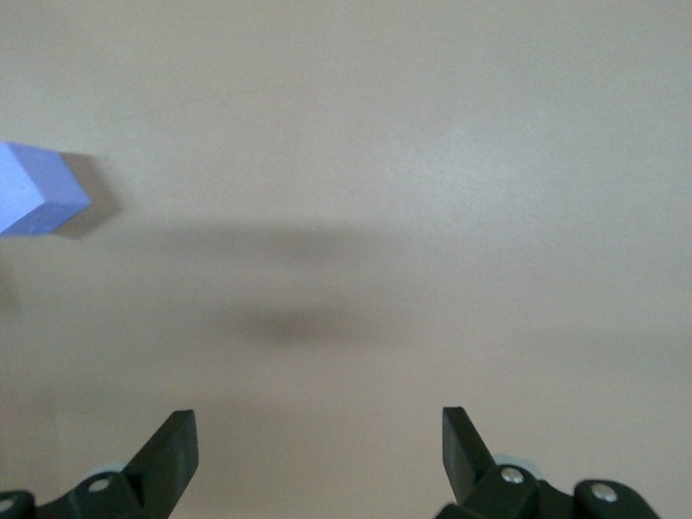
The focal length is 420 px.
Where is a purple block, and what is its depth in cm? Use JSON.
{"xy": [41, 195], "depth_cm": 36.4}
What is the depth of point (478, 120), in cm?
37.6
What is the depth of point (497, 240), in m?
0.389
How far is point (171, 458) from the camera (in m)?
0.127
